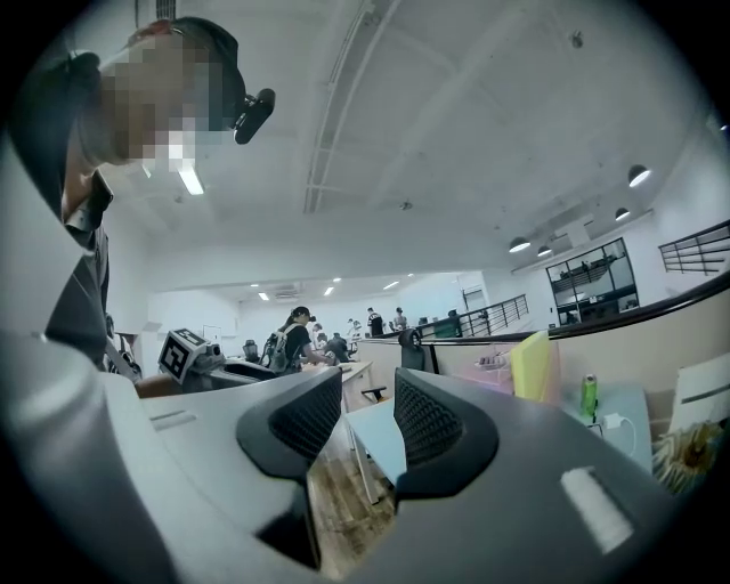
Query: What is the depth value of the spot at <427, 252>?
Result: 392 centimeters from the camera.
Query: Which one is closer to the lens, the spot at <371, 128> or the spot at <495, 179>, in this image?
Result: The spot at <371, 128> is the nearer one.
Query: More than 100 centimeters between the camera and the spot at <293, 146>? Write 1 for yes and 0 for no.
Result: 1
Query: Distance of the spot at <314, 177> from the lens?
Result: Its depth is about 223 centimeters.
